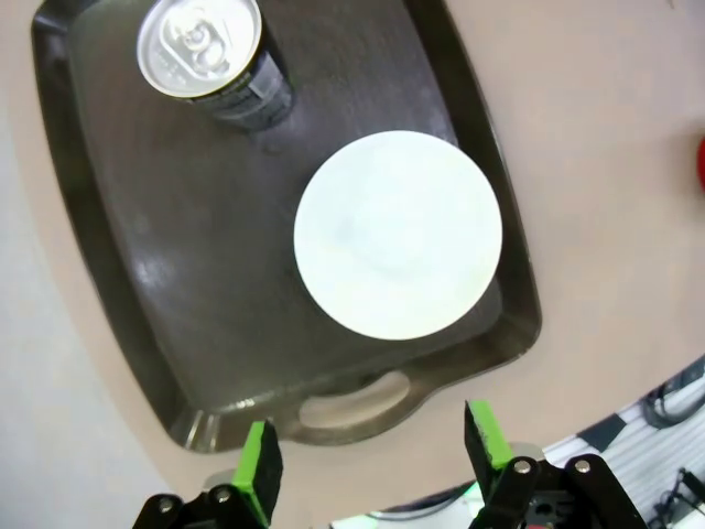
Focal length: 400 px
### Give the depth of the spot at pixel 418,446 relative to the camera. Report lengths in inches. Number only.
13

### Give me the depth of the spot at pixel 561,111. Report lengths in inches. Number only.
10

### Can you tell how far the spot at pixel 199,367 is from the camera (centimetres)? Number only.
28

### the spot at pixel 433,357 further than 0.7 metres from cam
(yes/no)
No.

